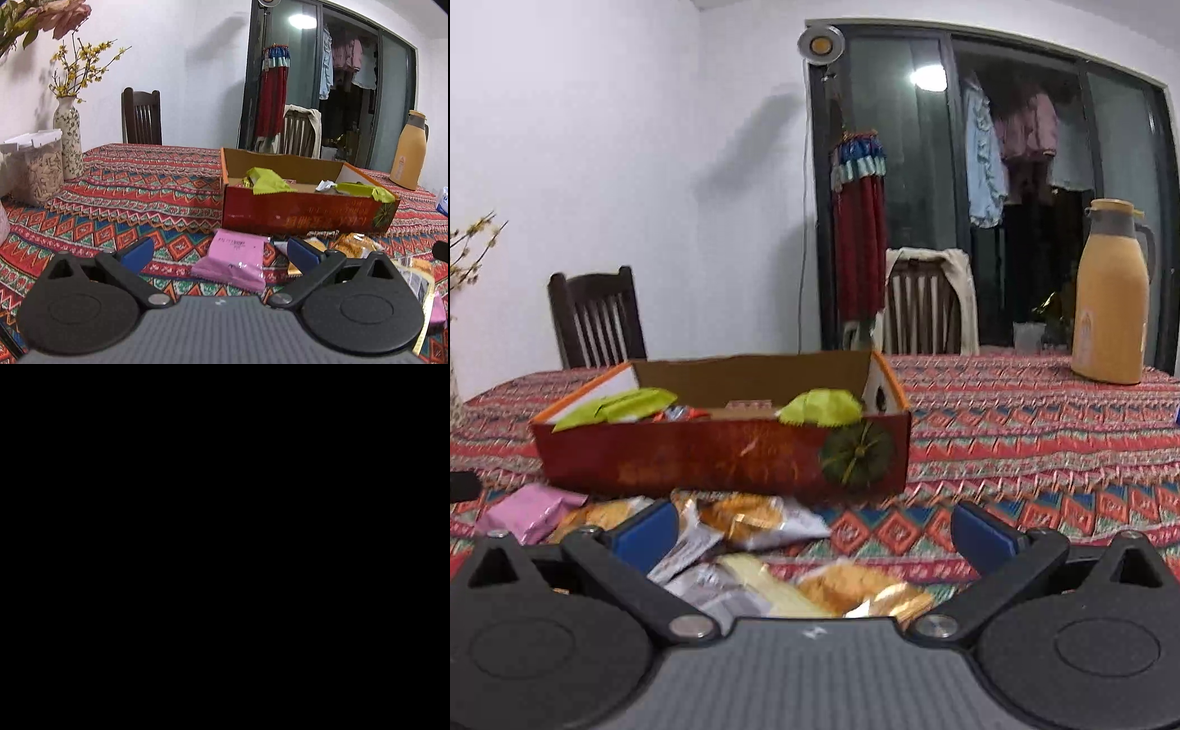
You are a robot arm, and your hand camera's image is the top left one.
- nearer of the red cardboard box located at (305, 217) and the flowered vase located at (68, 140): the red cardboard box
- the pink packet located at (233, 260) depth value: 0.21 metres
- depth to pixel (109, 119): 0.72 metres
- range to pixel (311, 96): 1.92 metres
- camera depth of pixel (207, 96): 1.82 metres
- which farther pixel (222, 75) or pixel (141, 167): pixel (222, 75)
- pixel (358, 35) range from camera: 1.83 metres
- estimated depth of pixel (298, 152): 1.69 metres
